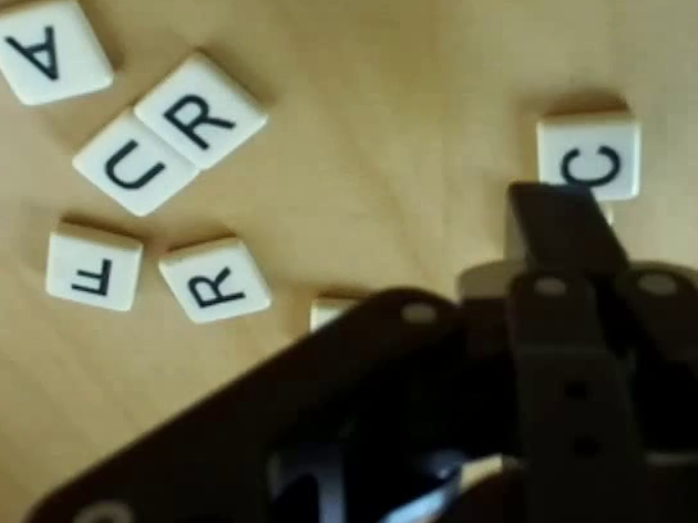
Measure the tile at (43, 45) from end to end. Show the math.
True size ≈ 1.9 cm
Edges: (23, 5), (69, 97)
Size in the image = sqrt((69 - 23)^2 + (97 - 5)^2) = 103 px
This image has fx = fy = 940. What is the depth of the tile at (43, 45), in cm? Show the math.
Distance from the camera = focal length * true size / size in the image = 940 * 1.9 / 103 = 17.3 cm
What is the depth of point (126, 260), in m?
0.198
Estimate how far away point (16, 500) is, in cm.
25.5
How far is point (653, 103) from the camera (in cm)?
17.5
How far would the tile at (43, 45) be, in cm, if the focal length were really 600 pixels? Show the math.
Distance from the camera = focal length * true size / size in the image = 600 * 1.9 / 103 = 11.1 cm
